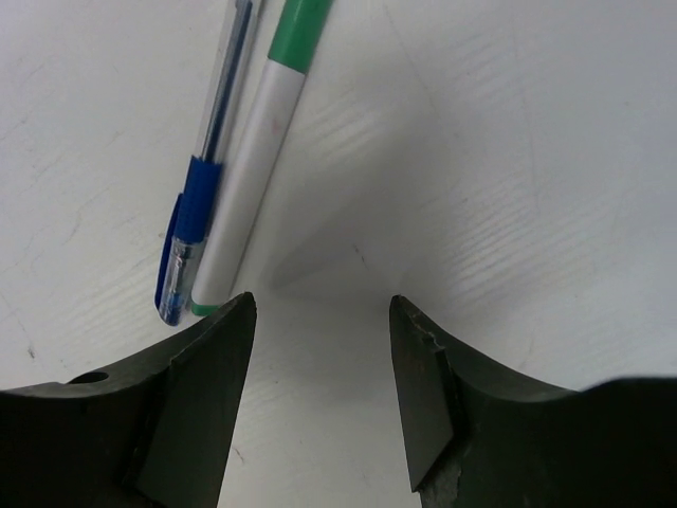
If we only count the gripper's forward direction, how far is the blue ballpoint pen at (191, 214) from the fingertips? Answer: 2.2 cm ahead.
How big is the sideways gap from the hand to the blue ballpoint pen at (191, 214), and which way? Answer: 4.5 cm to the left to line up with the blue ballpoint pen at (191, 214).
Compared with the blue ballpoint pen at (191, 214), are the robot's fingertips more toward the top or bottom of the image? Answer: The robot's fingertips are nearer the bottom of the image than the blue ballpoint pen at (191, 214).
